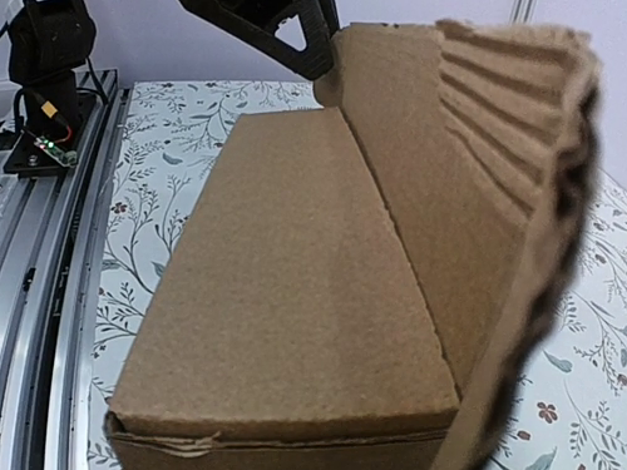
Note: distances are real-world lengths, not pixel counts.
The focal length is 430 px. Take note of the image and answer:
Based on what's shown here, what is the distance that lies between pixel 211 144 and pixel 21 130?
0.226 meters

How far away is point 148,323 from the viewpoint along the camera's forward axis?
66mm

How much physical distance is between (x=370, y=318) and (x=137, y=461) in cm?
4.2

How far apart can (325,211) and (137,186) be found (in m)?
0.312

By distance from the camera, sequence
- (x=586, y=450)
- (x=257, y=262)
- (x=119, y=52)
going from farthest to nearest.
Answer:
(x=119, y=52)
(x=586, y=450)
(x=257, y=262)

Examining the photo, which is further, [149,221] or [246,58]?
[246,58]

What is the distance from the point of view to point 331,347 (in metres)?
0.062

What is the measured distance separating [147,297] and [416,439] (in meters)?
0.252

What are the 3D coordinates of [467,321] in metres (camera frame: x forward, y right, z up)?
(0.055, 0.021, -0.012)

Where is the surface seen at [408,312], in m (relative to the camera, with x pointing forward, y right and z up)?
(0.069, 0.016, -0.013)

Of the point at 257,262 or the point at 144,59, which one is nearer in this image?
the point at 257,262

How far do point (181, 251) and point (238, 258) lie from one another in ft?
0.043

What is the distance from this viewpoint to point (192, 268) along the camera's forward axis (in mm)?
80

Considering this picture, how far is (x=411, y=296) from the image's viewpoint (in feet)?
0.238

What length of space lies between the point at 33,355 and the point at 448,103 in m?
0.264

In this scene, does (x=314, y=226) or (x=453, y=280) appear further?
(x=314, y=226)

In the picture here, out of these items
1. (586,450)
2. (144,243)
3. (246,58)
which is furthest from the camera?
(246,58)

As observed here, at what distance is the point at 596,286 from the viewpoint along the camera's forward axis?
35.5 cm

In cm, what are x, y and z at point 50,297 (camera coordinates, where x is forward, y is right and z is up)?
(25.5, -18.1, -4.5)

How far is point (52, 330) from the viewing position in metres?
0.240

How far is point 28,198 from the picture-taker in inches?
12.74

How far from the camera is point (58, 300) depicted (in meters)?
0.260

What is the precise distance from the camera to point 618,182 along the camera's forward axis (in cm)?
57.0
